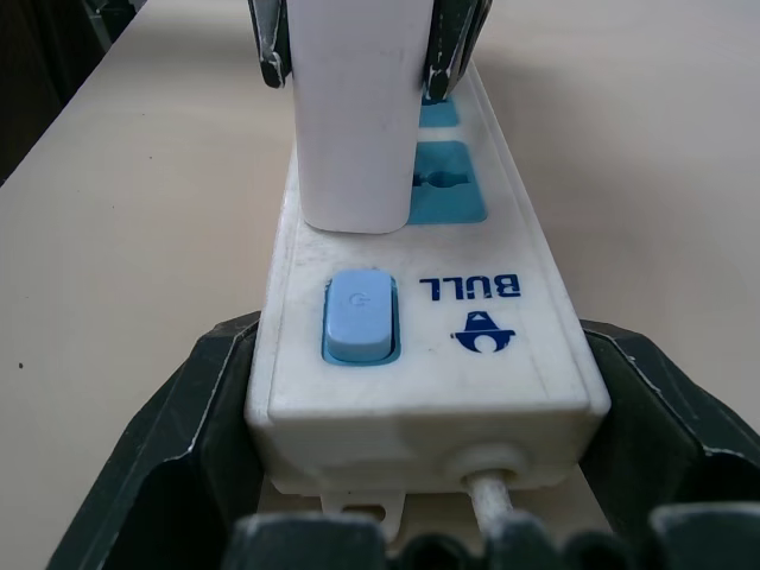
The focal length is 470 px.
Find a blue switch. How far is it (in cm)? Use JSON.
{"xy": [358, 315], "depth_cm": 7.7}
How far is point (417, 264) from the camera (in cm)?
9.0
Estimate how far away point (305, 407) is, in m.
0.07
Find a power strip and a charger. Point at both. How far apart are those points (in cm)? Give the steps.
Power strip: at (523, 344), depth ≈ 7.6 cm
Charger: at (352, 113), depth ≈ 8.1 cm
Offset in the image plane ≈ 4.9 cm
Depth offset = 8.1 - 7.6 = 0.5 cm
Straight-line distance = √(offset in the image plane² + depth offset²) = √(4.9² + 0.5²) = 4.9 cm
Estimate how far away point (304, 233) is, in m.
0.10
